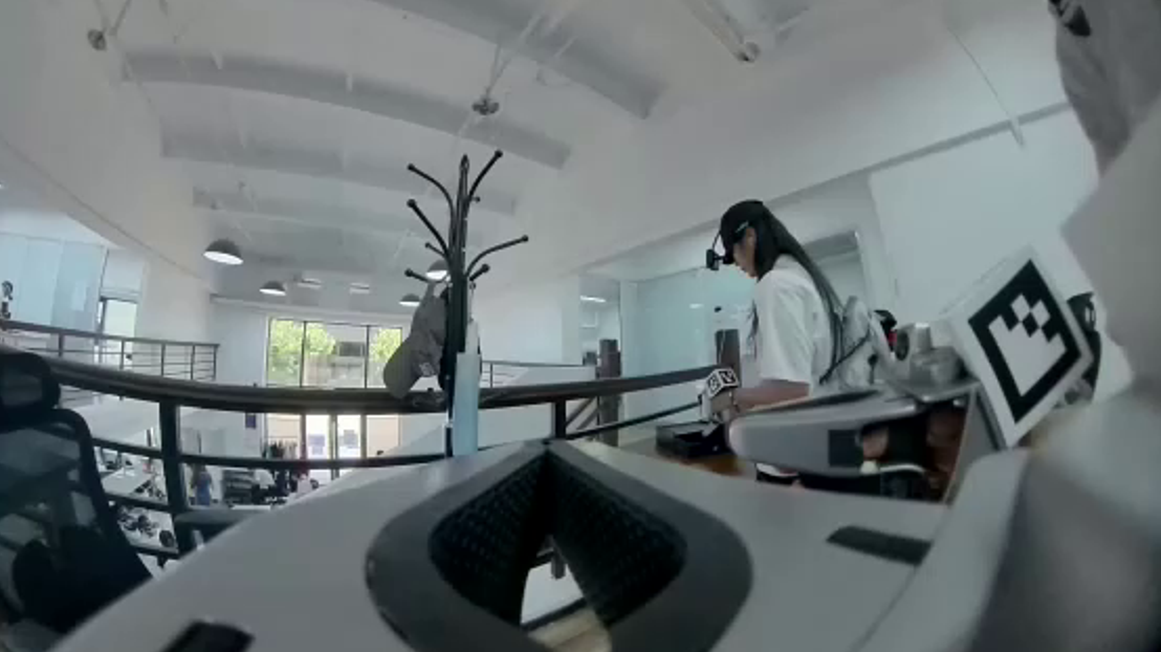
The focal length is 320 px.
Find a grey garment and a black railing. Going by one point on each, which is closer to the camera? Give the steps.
Grey garment: at (415, 359), depth ≈ 73.0 cm
Black railing: at (541, 393), depth ≈ 125.8 cm
Depths: 73.0 < 125.8
Closer: grey garment
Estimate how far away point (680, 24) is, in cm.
206.1
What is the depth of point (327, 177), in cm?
374.3
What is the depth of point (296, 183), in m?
3.806
